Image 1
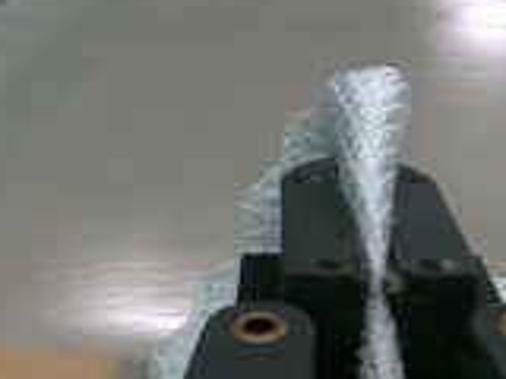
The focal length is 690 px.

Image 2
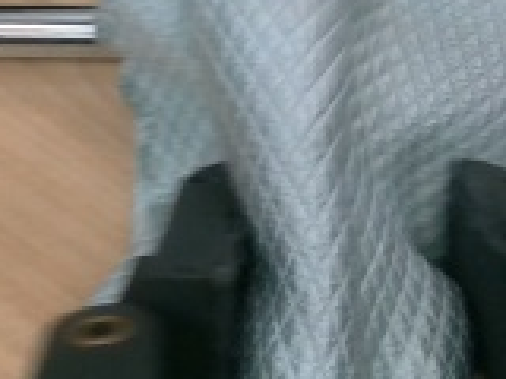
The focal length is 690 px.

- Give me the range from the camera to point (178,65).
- 10 cm.
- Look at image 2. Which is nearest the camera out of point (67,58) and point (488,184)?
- Point (488,184).
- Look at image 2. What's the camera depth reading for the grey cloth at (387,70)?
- 9 cm.
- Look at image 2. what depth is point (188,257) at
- 7 cm.
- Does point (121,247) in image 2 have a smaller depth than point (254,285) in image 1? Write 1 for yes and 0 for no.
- 0
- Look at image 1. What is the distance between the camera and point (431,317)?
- 7 cm.
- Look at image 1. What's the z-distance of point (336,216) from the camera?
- 9 cm.
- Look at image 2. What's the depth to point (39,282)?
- 11 cm.
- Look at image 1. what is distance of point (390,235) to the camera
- 9 cm.
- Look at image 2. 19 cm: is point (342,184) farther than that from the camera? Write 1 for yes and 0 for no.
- 0
